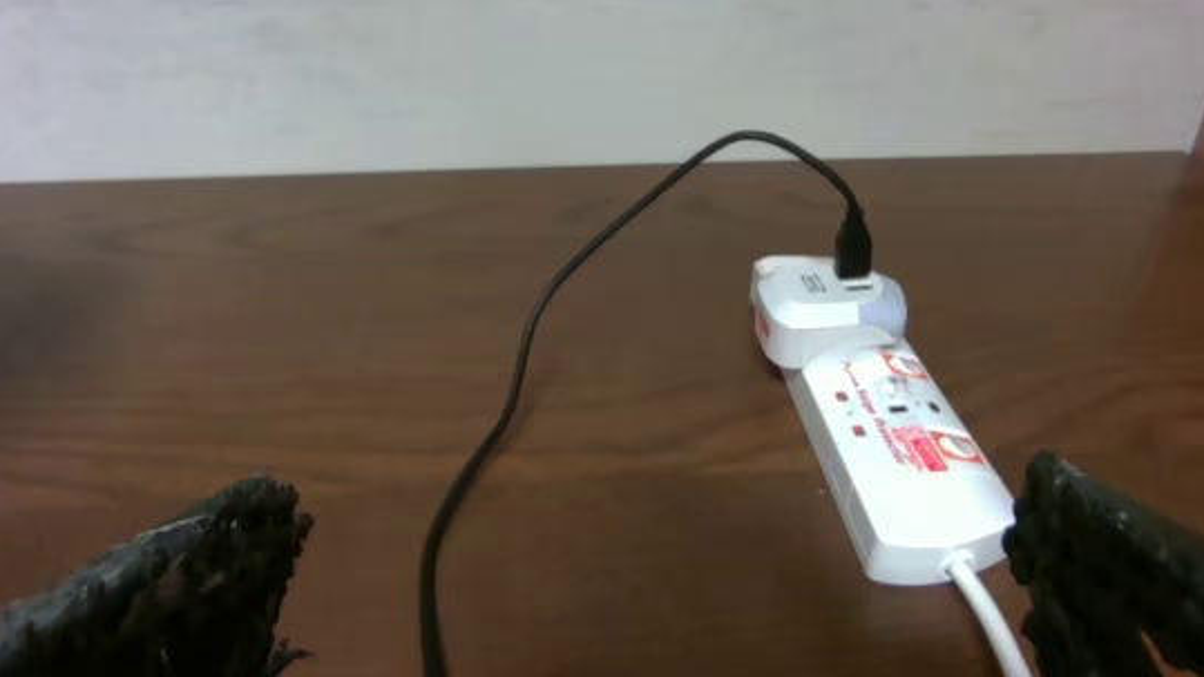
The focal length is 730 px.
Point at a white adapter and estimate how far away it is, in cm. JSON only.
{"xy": [916, 485], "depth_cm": 28.3}
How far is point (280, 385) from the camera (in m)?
0.374
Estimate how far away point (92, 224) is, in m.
0.529
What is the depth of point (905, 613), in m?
0.262
